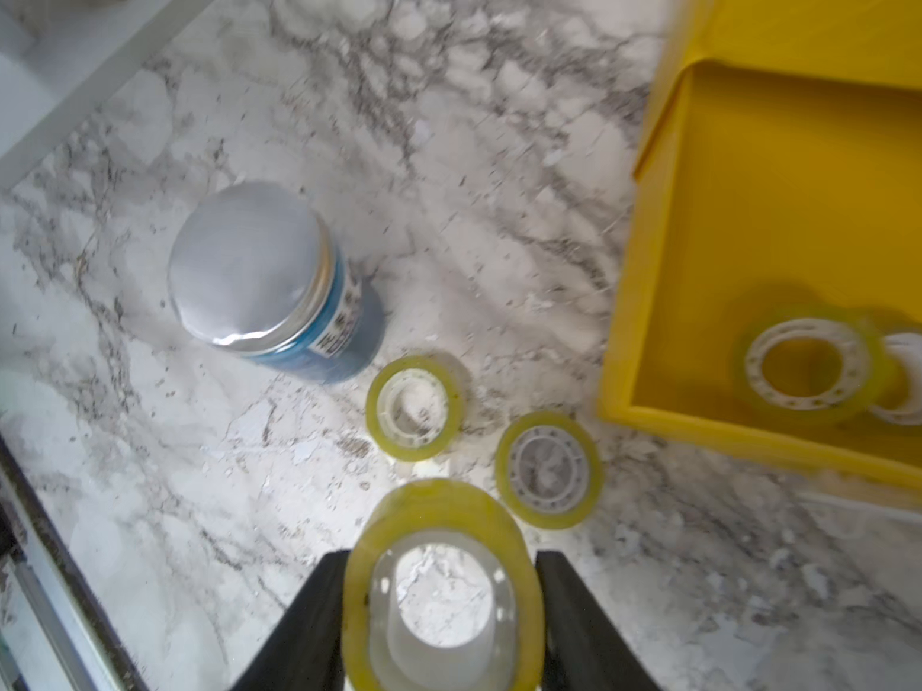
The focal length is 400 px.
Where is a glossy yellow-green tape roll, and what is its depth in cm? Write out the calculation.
Location: (404, 672)
Edge pixels: (343, 594), (540, 594)
Span in the image = 540 - 343 = 197 px
True span ≈ 3.8 cm
Distance = focal length × true span / span in the image = 400 × 3.8 / 197 = 7.7 cm
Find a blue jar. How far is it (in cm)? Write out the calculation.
Location: (270, 294)
Edge pixels: (250, 359), (310, 210)
Span in the image = √((310 - 250)² + (359 - 210)²) = 161 px
True span ≈ 5.5 cm
Distance = focal length × true span / span in the image = 400 × 5.5 / 161 = 13.7 cm
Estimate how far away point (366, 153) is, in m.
0.245
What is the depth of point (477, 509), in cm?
8.4
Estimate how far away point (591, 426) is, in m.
0.195
